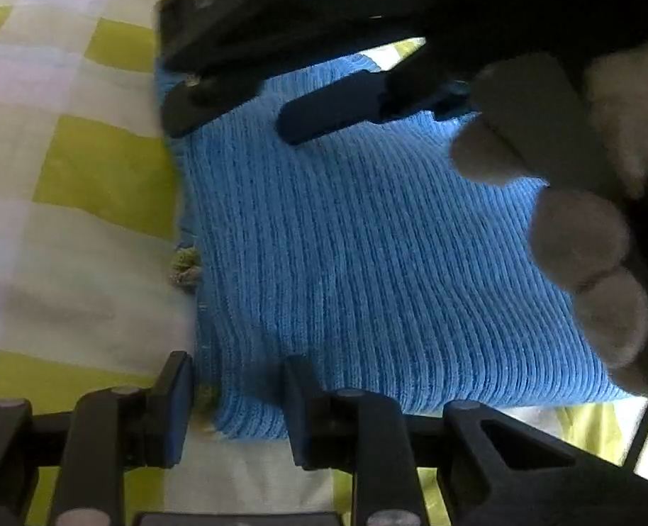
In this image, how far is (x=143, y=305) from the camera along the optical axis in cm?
16.7

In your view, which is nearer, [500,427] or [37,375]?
[500,427]

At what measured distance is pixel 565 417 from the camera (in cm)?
20.9

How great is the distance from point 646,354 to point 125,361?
0.143 metres

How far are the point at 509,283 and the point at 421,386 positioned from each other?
7.1 centimetres

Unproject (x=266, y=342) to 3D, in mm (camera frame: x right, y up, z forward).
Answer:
(-17, -24, 160)

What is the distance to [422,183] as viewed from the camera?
23.7cm

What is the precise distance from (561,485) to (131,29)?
1.010ft

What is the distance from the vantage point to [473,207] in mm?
240

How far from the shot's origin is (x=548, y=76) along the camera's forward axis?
0.338 ft

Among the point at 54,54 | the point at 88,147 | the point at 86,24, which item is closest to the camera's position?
the point at 88,147

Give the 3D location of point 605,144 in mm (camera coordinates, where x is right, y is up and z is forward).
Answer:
(57, 22, 92)

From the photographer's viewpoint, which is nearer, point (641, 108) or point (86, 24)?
point (641, 108)

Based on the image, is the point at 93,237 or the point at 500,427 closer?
the point at 500,427

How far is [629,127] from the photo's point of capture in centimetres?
8.2

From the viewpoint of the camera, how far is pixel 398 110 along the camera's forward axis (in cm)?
18.4

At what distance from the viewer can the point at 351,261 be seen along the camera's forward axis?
195 millimetres

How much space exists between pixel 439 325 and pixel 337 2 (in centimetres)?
12.0

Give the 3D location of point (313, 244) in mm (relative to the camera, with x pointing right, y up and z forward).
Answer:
(-4, 7, 194)

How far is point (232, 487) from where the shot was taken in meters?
0.146

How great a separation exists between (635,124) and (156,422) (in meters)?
0.104

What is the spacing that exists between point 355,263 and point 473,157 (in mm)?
76

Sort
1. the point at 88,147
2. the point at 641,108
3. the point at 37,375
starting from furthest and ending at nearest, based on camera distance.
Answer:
the point at 88,147 > the point at 37,375 > the point at 641,108
